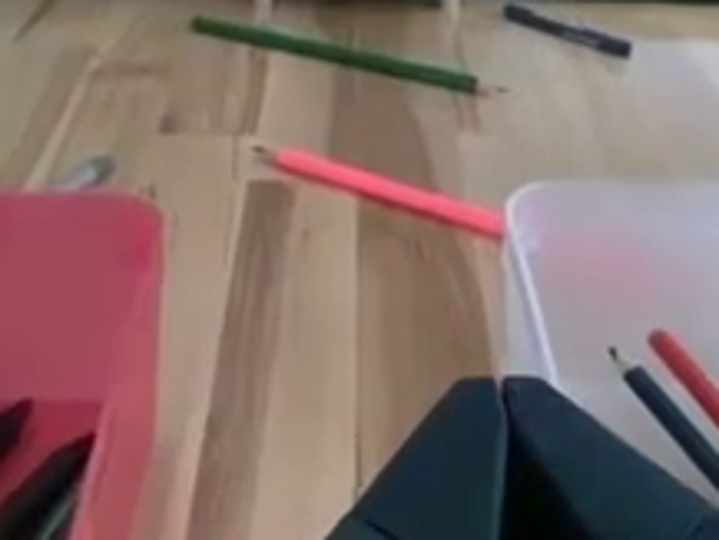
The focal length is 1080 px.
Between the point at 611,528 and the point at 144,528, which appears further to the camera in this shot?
the point at 144,528

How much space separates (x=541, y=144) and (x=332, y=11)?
179 mm

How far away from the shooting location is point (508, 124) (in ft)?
1.615

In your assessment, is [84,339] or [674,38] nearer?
[84,339]

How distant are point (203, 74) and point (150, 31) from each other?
0.204 ft

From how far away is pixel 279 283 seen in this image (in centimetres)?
38.0

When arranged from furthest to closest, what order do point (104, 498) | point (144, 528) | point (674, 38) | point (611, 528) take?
1. point (674, 38)
2. point (144, 528)
3. point (104, 498)
4. point (611, 528)

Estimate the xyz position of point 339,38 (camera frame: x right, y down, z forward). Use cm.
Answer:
(-1.0, -12.3, 56.8)

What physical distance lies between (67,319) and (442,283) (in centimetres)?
13.6

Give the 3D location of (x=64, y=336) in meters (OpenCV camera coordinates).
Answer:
(-0.083, 0.018, 0.308)

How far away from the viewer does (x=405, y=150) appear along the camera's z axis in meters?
0.467

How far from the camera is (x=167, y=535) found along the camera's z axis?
0.933 ft

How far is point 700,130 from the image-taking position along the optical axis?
0.492m

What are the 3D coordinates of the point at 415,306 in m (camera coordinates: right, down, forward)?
(0.020, 0.012, 0.371)

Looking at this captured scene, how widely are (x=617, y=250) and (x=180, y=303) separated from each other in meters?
0.148

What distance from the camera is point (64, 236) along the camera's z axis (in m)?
0.293

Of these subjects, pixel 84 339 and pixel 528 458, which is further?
pixel 84 339

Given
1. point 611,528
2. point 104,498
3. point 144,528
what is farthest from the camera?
point 144,528

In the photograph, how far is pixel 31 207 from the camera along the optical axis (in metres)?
0.287

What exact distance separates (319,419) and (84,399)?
0.226 ft

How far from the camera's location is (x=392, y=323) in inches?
14.31

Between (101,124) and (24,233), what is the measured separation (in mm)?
196

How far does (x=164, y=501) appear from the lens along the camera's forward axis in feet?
0.966
